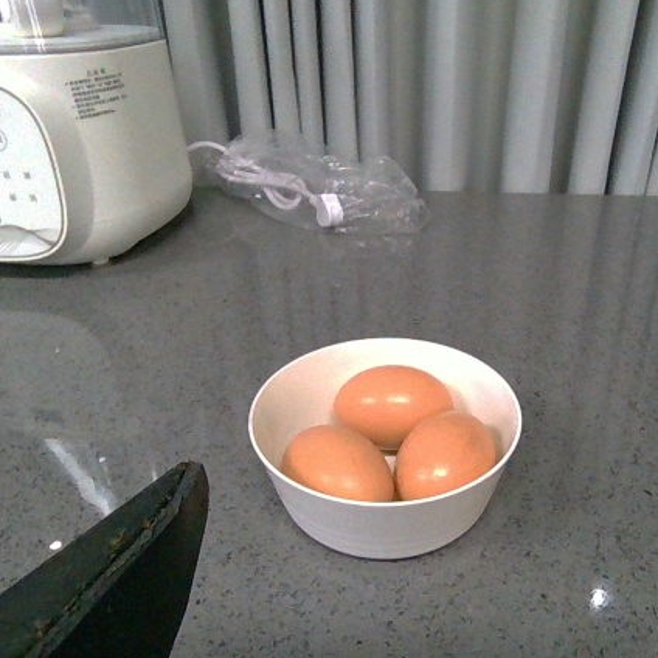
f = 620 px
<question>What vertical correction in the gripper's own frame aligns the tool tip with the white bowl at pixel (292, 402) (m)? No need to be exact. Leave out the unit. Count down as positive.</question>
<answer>0.10</answer>
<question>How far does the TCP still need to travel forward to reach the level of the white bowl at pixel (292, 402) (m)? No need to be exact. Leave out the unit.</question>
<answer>0.17</answer>
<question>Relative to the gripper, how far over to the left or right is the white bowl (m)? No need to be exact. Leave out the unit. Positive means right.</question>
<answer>-0.06</answer>
